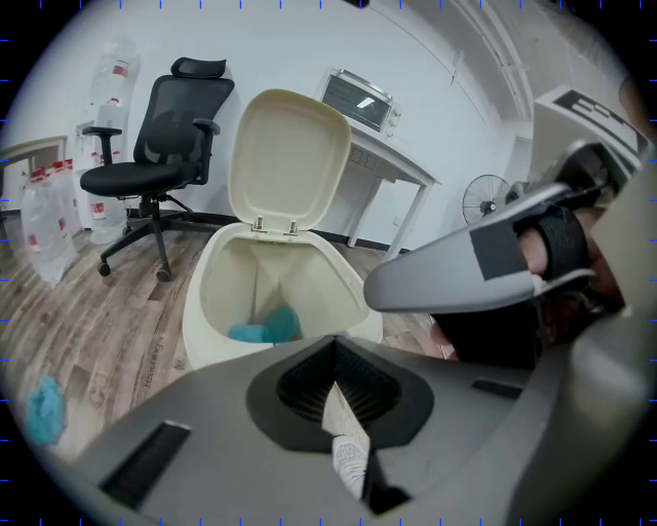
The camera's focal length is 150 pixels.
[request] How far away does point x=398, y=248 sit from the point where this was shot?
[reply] Around 95.3 cm
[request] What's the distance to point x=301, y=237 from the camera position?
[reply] Around 30.7 cm
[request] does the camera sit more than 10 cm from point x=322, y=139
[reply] Yep
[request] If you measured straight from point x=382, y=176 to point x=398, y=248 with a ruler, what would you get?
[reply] Around 46.7 cm
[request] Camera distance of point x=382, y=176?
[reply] Around 85.7 cm
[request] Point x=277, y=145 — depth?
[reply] Around 21.5 cm
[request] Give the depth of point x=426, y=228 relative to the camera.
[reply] Around 171.6 cm
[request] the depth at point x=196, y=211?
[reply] Around 87.2 cm
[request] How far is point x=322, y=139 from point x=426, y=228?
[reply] Around 191.2 cm
